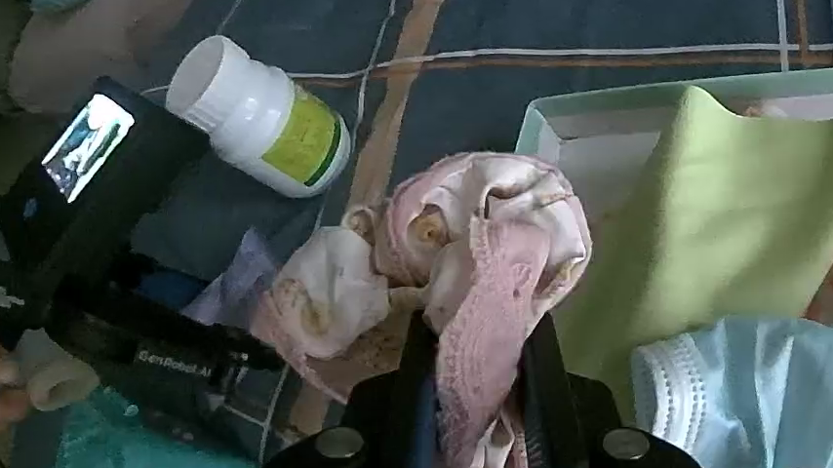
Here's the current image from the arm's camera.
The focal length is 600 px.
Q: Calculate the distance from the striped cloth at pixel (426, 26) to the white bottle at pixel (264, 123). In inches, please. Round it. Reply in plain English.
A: The distance separating the striped cloth at pixel (426, 26) and the white bottle at pixel (264, 123) is roughly 5 inches.
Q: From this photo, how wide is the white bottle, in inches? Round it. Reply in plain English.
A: The width across the white bottle works out to 2 inches.
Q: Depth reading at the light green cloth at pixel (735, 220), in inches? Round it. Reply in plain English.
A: The range from the camera to the light green cloth at pixel (735, 220) is 7 inches.
